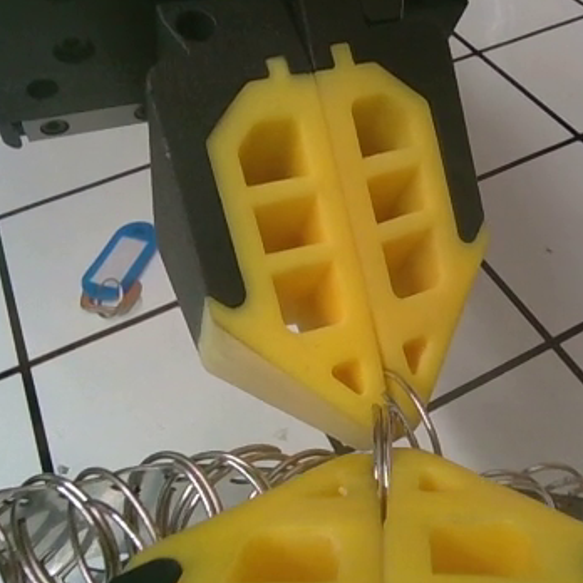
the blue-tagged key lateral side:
Left.
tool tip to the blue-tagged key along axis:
0.195 metres.
